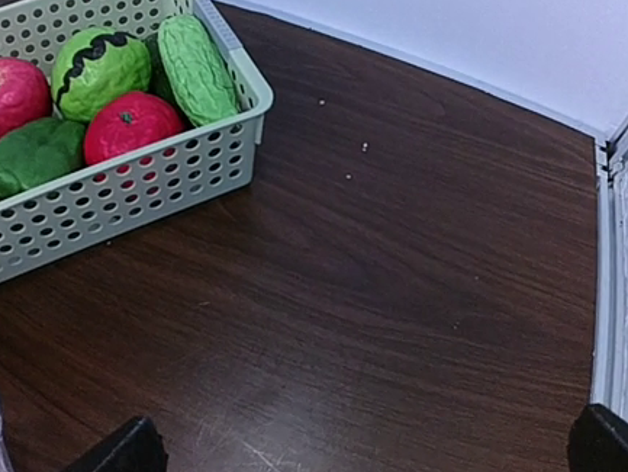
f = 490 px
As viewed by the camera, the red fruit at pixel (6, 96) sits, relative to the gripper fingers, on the left.
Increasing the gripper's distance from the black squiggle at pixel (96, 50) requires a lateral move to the right.
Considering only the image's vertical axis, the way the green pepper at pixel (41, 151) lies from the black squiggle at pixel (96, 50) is down.
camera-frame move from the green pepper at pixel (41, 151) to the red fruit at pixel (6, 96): 4.9 cm to the left, 4.1 cm up and 1.8 cm forward
